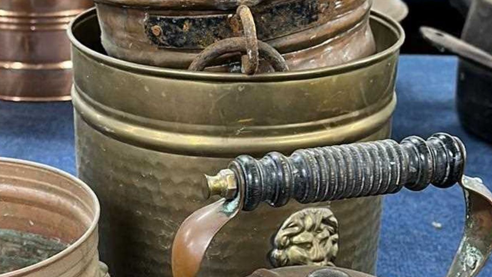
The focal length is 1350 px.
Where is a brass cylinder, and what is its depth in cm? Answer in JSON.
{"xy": [199, 141], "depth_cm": 103.1}
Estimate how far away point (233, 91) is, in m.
1.011
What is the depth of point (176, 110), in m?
1.028
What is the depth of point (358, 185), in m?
0.911
